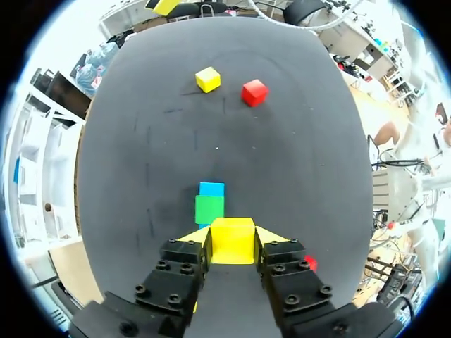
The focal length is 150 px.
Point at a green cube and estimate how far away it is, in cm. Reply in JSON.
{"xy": [208, 205], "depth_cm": 15.1}
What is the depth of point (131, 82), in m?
0.230
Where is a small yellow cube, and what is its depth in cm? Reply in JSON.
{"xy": [207, 77], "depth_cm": 20.4}
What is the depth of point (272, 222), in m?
0.209
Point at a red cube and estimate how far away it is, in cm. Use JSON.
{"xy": [254, 93], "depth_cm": 20.3}
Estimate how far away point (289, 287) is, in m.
0.047
